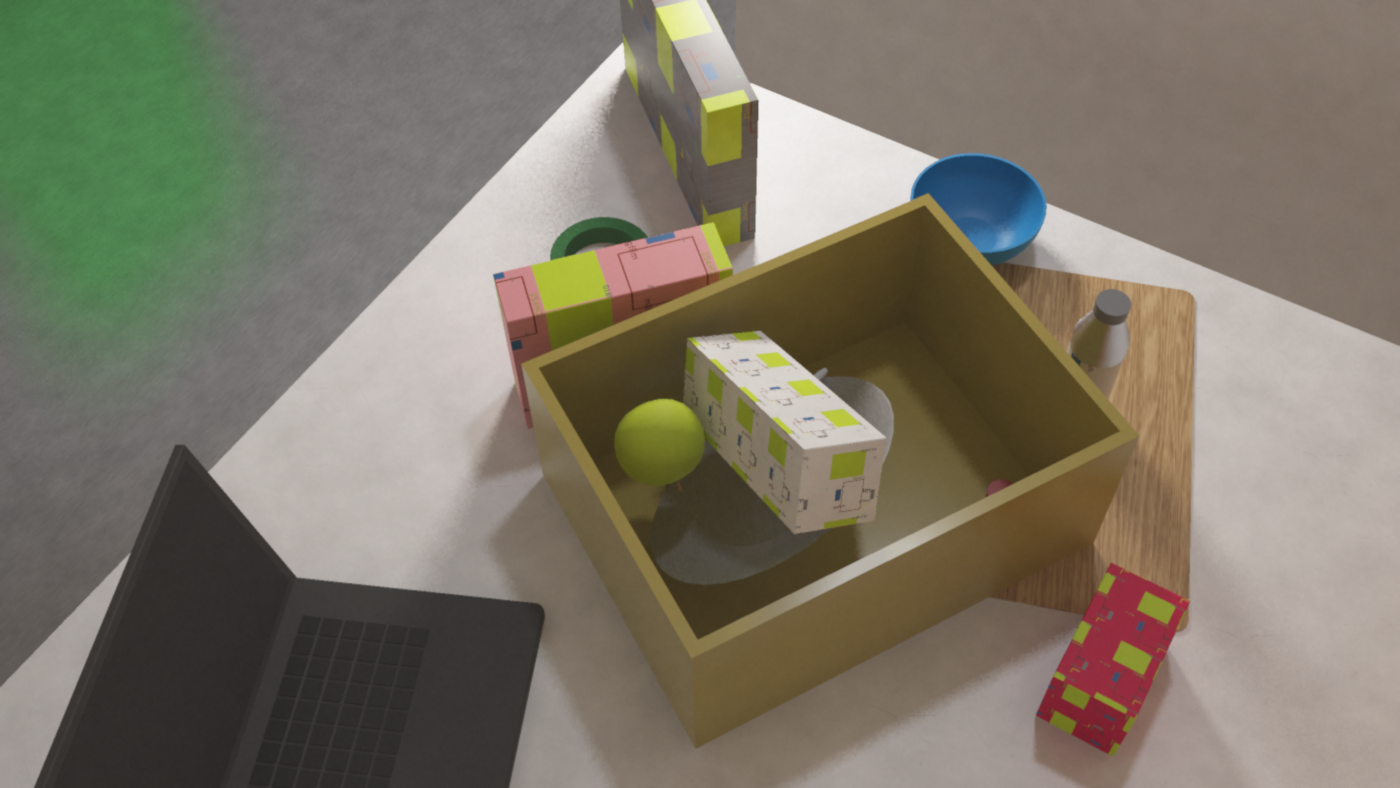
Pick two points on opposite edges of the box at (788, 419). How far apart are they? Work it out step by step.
Real size ≈ 9.7 cm
Opposite edges: (741, 476), (820, 382)
Size in the image = sqrt((820 - 741)^2 + (476 - 382)^2) = 123 px
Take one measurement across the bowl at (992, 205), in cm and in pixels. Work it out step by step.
Real size ≈ 12.8 cm
Opposite edges: (937, 161), (1034, 238)
Size in the image = sqrt((1034 - 937)^2 + (238 - 161)^2) = 124 px
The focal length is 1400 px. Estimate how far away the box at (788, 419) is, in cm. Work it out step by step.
Depth = focal length * real size / size in the image = 1400 * 9.7 / 123 = 110.4 cm
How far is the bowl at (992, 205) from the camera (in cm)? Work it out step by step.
Depth = focal length * real size / size in the image = 1400 * 12.8 / 124 = 144.5 cm
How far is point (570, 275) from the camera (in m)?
1.227
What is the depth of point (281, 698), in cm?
116.0
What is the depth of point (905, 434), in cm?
131.3
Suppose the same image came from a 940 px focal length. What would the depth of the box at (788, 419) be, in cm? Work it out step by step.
Depth = focal length * real size / size in the image = 940 * 9.7 / 123 = 74.1 cm
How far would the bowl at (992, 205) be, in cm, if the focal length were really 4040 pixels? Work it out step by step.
Depth = focal length * real size / size in the image = 4040 * 12.8 / 124 = 417.0 cm
